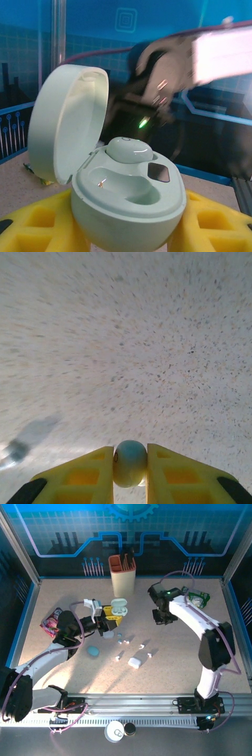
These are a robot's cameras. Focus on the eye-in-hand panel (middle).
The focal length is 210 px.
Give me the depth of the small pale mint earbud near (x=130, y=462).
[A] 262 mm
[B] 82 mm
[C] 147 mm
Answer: B
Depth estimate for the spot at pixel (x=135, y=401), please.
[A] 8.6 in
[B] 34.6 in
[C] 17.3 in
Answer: A
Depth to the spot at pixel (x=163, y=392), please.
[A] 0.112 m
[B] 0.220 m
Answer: B
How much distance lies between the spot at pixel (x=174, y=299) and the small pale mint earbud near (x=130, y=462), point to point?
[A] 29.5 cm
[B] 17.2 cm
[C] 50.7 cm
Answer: B
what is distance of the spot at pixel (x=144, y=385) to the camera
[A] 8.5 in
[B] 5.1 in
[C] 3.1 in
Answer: A
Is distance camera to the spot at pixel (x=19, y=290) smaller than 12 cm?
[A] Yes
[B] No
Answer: B
